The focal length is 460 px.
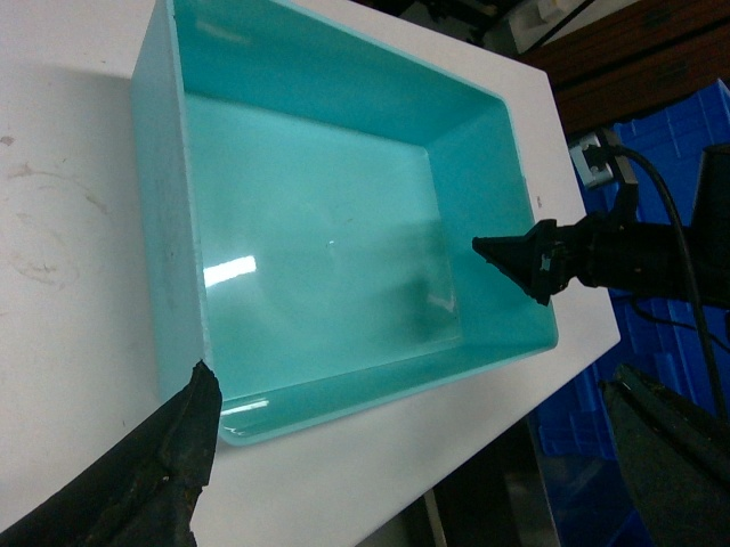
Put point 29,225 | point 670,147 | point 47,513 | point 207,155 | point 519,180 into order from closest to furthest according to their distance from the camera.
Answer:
point 47,513
point 29,225
point 207,155
point 519,180
point 670,147

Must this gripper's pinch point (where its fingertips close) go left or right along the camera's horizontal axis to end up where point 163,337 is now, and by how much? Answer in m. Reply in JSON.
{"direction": "left", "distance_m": 0.126}

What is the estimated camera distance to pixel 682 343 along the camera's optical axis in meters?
0.848

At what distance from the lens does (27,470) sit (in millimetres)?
220

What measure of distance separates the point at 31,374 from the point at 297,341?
15.7cm

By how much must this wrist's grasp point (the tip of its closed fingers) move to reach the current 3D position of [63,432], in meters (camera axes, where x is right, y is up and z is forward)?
(-0.167, -0.053, 0.132)

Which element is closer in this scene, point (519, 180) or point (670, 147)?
point (519, 180)

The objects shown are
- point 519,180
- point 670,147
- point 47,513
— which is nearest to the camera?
point 47,513

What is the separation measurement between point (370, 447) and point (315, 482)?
0.057m

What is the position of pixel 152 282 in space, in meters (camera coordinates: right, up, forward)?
(-0.132, 0.001, 0.273)

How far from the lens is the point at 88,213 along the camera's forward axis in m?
0.265

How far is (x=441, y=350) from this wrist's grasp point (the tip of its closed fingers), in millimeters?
350

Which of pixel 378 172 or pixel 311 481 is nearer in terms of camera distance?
pixel 311 481

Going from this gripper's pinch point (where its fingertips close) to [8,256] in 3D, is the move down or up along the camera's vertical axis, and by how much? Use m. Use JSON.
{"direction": "up", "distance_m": 0.037}

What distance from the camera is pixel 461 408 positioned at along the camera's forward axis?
1.483ft

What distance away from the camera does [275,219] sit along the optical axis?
34.4 cm

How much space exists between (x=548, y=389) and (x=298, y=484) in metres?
0.366

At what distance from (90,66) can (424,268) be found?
30.6cm

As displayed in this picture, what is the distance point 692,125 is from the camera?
83.5 centimetres

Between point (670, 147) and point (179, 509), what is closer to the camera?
point (179, 509)

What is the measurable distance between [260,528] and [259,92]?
30.1cm

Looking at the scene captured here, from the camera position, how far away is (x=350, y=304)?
1.245ft

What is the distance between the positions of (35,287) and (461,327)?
0.353m

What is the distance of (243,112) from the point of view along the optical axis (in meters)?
0.343

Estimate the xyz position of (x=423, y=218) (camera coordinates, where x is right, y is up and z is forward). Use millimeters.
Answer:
(49, 67, 464)

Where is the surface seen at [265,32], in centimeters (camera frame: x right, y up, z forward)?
(-6.6, 15.2, 27.6)

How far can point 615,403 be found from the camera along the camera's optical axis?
9.6 centimetres
